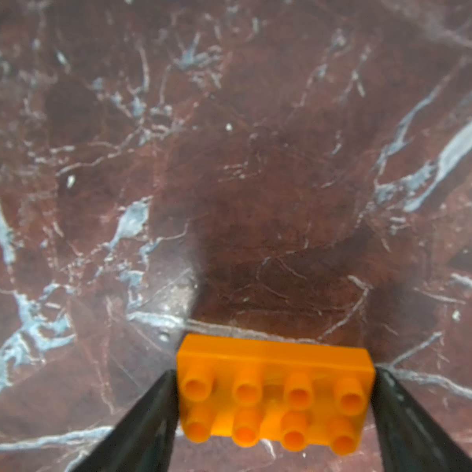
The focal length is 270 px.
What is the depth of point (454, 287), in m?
0.09
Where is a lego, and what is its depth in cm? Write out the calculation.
Position in the image: (284, 392)
Edge pixels: (178, 386), (368, 403)
Apparent span = sqrt((368 - 178)^2 + (403 - 386)^2) = 191 px
Physical span ≈ 5.8 cm
Distance = focal length * physical span / apparent span = 270 * 5.8 / 191 = 8.2 cm
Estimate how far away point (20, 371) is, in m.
0.10
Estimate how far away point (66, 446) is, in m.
0.11
